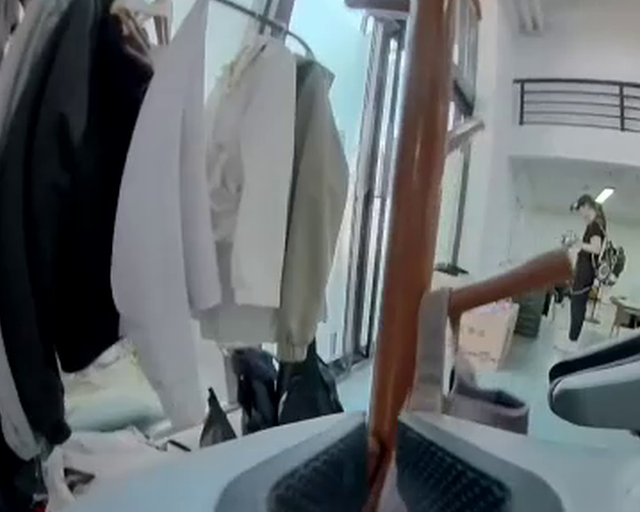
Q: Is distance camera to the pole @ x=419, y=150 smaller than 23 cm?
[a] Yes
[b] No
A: a
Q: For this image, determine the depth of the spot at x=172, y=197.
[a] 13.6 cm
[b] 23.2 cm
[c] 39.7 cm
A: c
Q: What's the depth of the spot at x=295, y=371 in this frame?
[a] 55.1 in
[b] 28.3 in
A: b
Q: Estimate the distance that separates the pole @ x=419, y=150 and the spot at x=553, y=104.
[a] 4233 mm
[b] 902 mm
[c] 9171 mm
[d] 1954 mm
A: a
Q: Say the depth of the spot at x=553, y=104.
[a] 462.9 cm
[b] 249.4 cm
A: b
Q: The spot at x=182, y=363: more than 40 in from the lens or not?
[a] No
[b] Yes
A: a
